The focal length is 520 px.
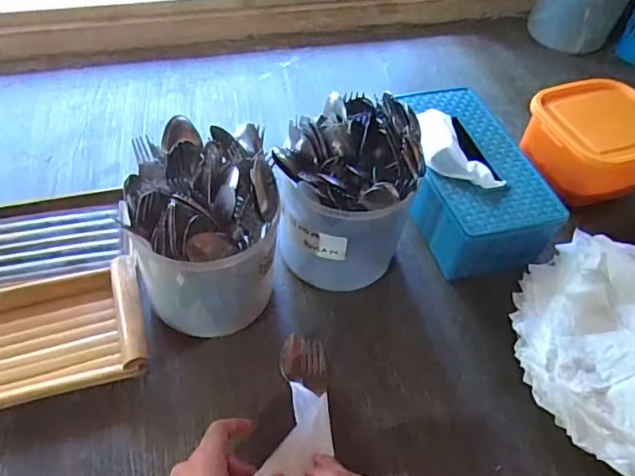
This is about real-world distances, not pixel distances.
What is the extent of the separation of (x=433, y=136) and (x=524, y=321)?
0.226m

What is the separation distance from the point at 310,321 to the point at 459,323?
157 mm

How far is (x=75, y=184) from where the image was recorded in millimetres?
654

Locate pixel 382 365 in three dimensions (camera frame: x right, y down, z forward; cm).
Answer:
(6.5, 12.8, 53.1)

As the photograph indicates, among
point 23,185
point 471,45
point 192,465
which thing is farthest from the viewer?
point 471,45

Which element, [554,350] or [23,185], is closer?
[554,350]

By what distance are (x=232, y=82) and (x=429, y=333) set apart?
0.495 m

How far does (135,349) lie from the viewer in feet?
1.574

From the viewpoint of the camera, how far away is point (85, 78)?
30.62 inches

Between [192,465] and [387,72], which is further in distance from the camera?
[387,72]

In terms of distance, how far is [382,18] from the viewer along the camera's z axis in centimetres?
90.4

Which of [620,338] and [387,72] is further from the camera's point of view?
[387,72]

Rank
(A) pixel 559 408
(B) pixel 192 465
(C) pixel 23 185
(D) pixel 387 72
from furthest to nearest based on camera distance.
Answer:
(D) pixel 387 72
(C) pixel 23 185
(A) pixel 559 408
(B) pixel 192 465

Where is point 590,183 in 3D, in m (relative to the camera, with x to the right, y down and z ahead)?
(0.324, -0.065, 0.645)

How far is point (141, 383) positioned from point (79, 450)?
0.076 meters

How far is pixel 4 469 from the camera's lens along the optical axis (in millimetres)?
435

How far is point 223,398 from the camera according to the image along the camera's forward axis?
19.52 inches

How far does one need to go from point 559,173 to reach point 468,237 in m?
0.222

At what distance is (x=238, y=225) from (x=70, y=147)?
0.380 metres

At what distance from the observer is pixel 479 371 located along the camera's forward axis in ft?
1.728

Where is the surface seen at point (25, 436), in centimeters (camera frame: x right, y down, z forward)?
(-26.3, 17.9, 45.6)

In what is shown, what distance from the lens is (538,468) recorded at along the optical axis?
48.3 cm

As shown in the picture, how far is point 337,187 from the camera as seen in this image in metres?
0.475
